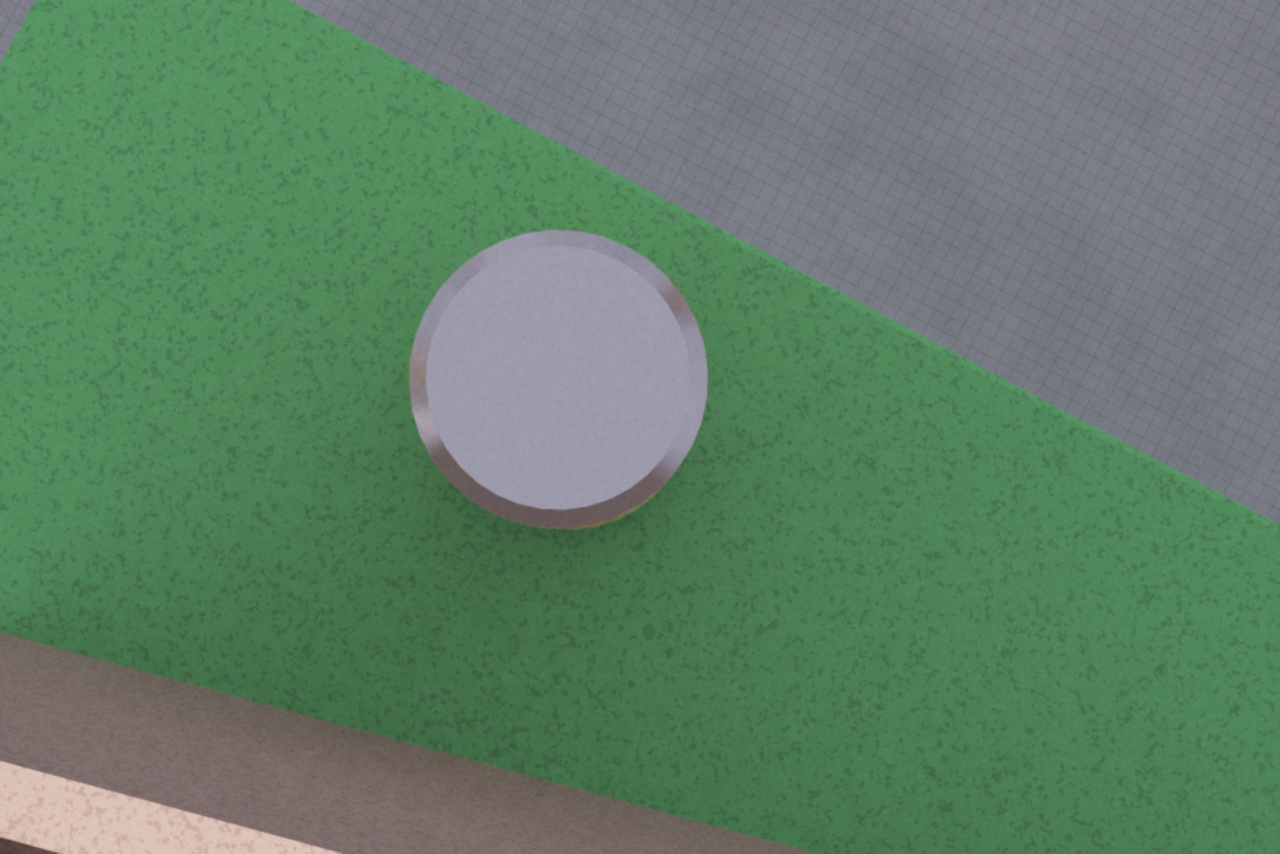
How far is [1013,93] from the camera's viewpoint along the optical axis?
133.7 centimetres

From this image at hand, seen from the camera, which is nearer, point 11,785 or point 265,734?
point 11,785

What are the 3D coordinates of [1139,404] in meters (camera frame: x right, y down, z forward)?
(0.262, -0.012, 1.330)

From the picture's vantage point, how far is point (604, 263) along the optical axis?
1.829 ft

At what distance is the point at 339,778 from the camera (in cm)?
56.0

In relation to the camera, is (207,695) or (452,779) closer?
(452,779)

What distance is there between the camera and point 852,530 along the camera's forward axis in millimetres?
677

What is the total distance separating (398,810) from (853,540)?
0.613 ft

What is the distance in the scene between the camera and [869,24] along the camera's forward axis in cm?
133.7

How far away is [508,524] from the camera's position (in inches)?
26.64

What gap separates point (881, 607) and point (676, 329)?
14.9cm

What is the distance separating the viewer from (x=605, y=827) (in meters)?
0.60

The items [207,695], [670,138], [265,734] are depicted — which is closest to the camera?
[265,734]

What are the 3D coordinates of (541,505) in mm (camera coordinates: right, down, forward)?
(-22, 17, 555)

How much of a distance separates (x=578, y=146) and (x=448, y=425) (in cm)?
79.2

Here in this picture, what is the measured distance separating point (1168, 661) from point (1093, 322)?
673 mm

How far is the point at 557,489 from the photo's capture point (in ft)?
1.82

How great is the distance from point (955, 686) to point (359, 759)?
0.17 metres

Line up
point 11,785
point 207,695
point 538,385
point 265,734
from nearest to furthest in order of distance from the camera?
point 11,785 < point 538,385 < point 265,734 < point 207,695

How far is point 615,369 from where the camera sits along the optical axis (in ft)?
1.82

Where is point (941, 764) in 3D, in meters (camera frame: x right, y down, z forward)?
(0.080, 0.090, 0.675)

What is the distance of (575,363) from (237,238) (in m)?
0.16
